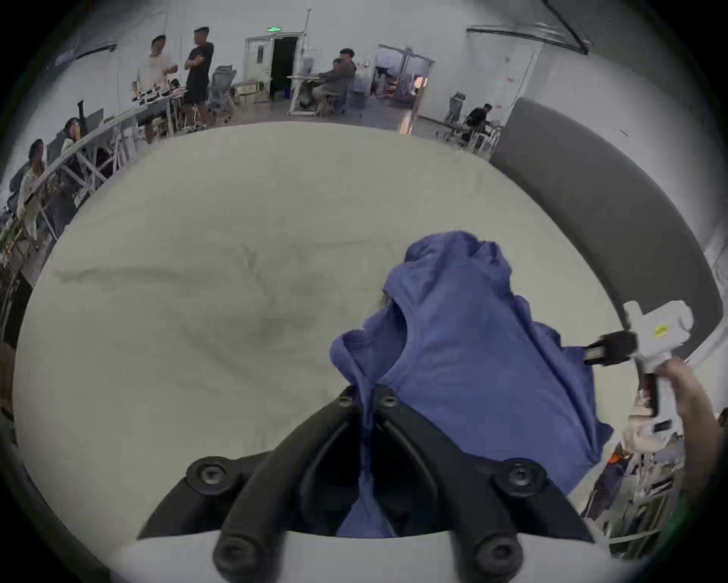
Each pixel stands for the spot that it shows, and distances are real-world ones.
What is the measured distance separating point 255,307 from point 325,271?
0.338ft

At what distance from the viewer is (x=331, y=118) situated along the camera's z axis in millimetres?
2952

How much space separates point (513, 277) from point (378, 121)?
4.552 metres

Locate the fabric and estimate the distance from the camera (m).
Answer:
(472, 354), 0.191 m

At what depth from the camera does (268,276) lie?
26.3cm

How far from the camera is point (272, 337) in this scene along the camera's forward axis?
0.718ft

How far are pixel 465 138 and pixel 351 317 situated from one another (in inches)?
230.65

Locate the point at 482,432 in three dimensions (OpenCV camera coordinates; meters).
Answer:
(0.109, 0.129, 0.153)

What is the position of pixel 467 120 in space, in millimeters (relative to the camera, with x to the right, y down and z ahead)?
(2426, -4050, 3650)

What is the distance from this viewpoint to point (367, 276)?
0.296m

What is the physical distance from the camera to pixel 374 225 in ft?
1.201

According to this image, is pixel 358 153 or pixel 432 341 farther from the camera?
pixel 358 153

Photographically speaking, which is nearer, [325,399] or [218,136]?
[325,399]

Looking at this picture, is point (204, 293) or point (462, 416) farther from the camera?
point (204, 293)

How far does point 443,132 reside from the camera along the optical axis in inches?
156.69

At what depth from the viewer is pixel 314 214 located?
356 mm

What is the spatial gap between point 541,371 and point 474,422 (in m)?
0.122

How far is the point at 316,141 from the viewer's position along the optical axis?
61.4cm
